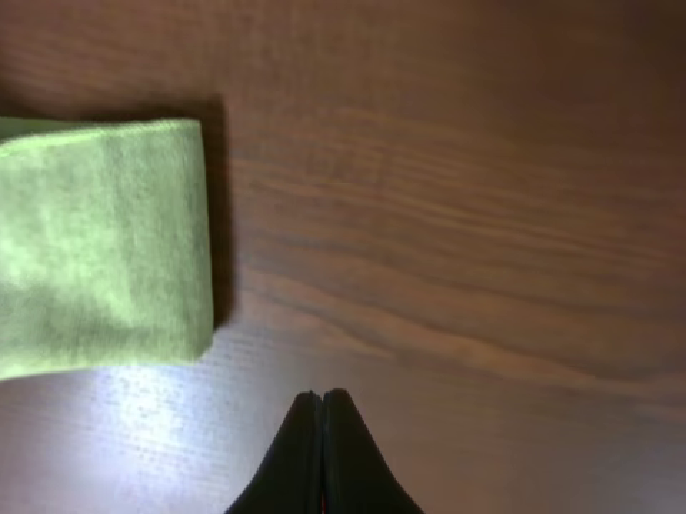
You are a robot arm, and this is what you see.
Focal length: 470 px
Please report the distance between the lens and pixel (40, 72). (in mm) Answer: 235 mm.
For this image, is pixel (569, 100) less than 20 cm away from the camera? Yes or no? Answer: No.
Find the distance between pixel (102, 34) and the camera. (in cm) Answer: 23.3 cm.
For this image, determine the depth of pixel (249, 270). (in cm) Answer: 25.4 cm.
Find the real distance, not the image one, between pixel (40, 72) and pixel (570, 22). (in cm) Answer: 27.7 cm.
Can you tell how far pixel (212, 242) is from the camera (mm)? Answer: 251 mm.
